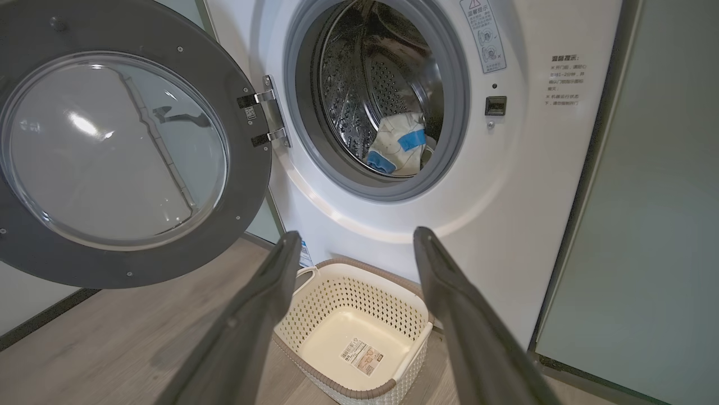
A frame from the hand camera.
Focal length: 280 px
Question: Does the cream basket at <315, 314> lie beyond 39 centimeters of the camera? Reply YES or NO.
Answer: YES

Question: Does the washing machine at <505, 214> lie beyond 60 centimeters of the camera? Reply YES or NO.
Answer: NO

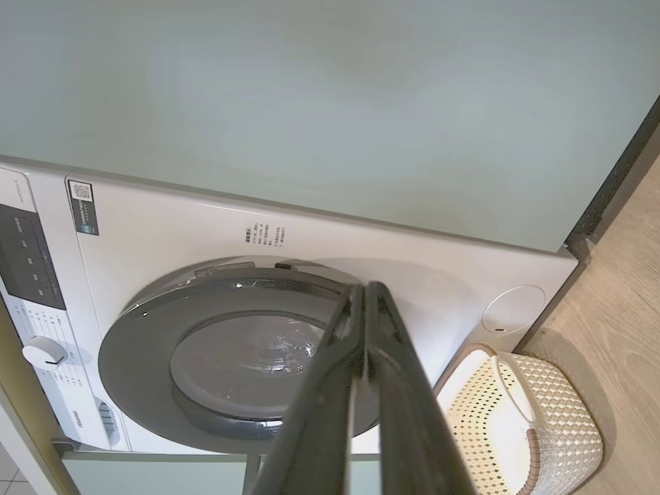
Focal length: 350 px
Question: Does the closed door at <236, 355> lie beyond 120 centimeters of the camera? Reply YES or NO.
Answer: NO

Question: Does point <327, 287> lie beyond 100 centimeters of the camera? Reply YES or NO.
Answer: NO

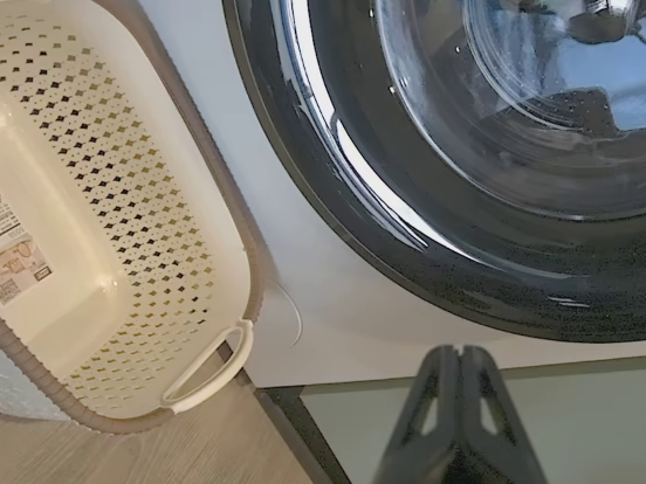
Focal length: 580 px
Question: Does point <519, 181> lie beyond 19 centimeters of the camera? Reply YES or NO.
Answer: YES

Question: Does the door at <639, 81> lie beyond 58 centimeters of the camera? Reply YES or NO.
Answer: NO

